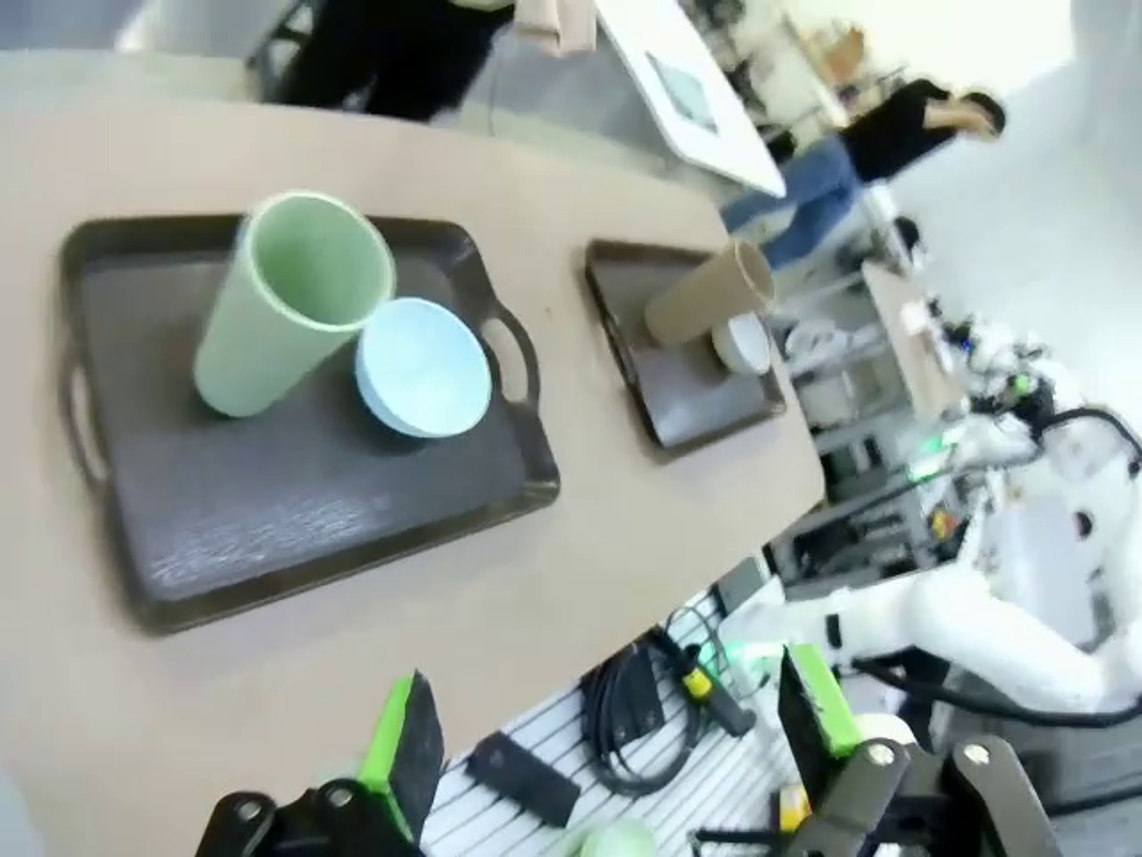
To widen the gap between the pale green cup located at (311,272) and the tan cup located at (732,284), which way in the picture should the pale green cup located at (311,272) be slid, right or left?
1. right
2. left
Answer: 2. left
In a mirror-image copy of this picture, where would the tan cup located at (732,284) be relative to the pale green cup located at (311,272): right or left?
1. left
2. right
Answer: 1. left
